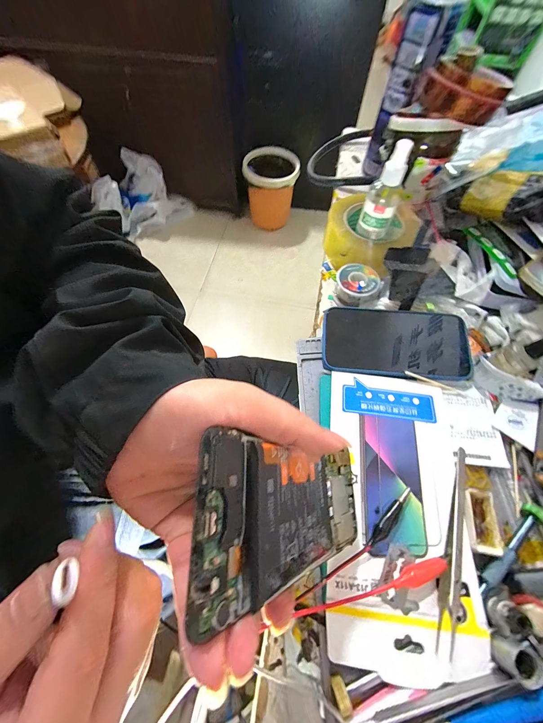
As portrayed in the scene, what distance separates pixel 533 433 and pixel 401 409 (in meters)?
0.128

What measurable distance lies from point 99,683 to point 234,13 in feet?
5.936

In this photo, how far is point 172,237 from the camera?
1.460 metres

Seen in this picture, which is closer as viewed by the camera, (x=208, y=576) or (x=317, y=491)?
(x=208, y=576)

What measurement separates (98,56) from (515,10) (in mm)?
1661

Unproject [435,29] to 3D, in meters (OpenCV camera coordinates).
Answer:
(0.202, -0.410, 0.327)

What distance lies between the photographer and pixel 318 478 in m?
0.174

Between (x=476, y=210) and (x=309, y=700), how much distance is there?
1.652 ft

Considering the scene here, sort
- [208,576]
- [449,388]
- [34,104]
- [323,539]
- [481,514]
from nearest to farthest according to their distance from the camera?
[208,576], [323,539], [481,514], [449,388], [34,104]

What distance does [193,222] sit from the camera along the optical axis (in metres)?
1.487

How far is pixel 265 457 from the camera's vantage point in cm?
12.7

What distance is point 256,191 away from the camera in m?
1.330

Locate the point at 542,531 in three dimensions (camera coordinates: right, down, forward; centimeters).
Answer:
(24.4, 15.3, 23.8)

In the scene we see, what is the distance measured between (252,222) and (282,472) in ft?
5.250

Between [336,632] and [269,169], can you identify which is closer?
[336,632]

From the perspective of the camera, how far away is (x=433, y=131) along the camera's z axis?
1.043 ft

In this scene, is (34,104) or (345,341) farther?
(34,104)

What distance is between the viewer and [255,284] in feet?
4.323

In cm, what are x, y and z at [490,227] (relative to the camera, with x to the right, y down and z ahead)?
(28.6, -17.5, 34.6)

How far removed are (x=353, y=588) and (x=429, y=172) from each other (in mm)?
476

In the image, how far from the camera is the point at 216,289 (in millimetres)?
1297

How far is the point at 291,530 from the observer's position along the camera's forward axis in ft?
0.435

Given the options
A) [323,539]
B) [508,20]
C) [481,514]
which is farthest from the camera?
[508,20]
